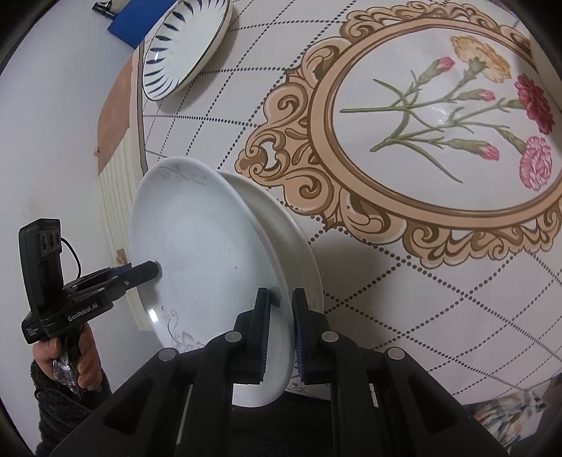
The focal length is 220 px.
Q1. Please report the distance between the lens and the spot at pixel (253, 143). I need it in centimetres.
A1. around 16.5 centimetres

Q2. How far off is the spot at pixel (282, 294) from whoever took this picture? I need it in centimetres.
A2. around 10.7 centimetres

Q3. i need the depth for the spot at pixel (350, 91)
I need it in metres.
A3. around 0.115 metres

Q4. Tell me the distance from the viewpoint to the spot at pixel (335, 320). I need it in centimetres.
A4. around 16.9 centimetres

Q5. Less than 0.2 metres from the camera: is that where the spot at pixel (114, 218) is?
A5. no

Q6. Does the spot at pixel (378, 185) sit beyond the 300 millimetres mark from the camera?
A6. no

